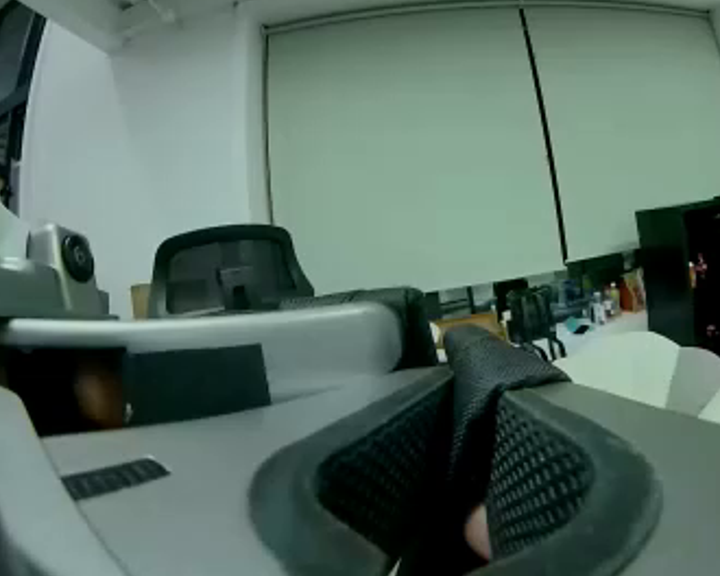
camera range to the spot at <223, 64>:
1.73 metres
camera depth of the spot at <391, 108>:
1.74 metres
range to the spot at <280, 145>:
1.92 metres
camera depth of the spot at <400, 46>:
1.66 metres
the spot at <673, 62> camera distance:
1.22 metres
